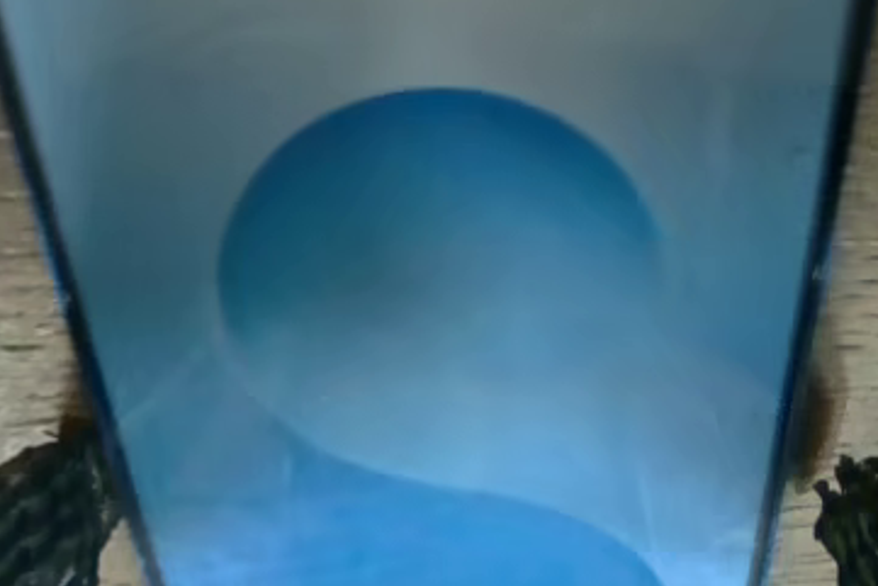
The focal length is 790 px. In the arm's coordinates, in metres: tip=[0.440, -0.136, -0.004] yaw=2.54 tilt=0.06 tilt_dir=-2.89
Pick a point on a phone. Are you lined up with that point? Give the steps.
Phone: pixel (424, 25)
Spot straight below the gripper: (474, 492)
Offset right in the picture: about -0.005 m
Offset up in the picture: about 0.056 m
Picture right, in the arm's axes = (cos(yaw), sin(yaw)) = (cos(2.54), sin(2.54)) = (-0.824, 0.566)
Picture up, in the arm's axes = (-sin(yaw), cos(yaw)) = (-0.566, -0.824)
Move = offset right * picture right + offset up * picture up = -0.005 * (-0.824, 0.566) + 0.056 * (-0.566, -0.824) = (-0.028, -0.049) m
New position = tip + move = (0.440, -0.136) + (-0.028, -0.049) = (0.412, -0.185) m
Distance to move = sqrt((-0.028)^2 + (-0.049)^2) = 0.056 m
Lined up (within 0.02 m)? 0.056 >= 0.02, so no
